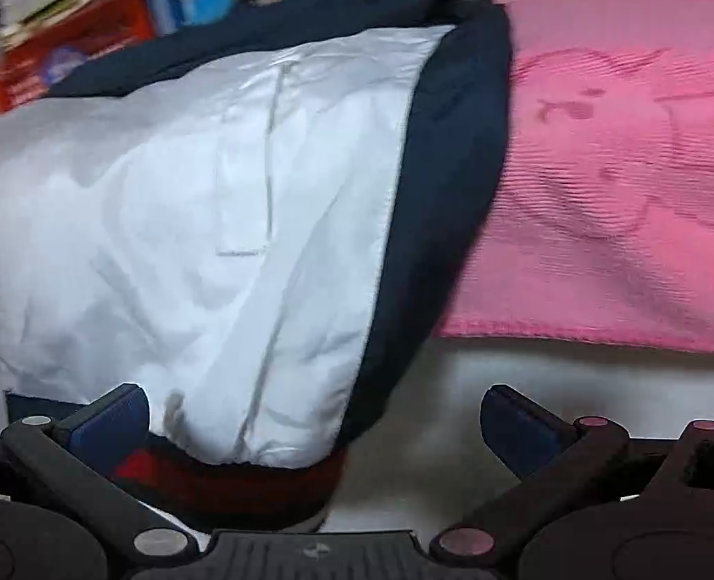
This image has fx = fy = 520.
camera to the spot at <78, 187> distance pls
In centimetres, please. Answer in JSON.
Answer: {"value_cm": 16.1}
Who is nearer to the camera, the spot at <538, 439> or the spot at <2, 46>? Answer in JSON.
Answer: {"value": "spot at <538, 439>"}
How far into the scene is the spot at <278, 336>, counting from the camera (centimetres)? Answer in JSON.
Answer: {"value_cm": 14.3}
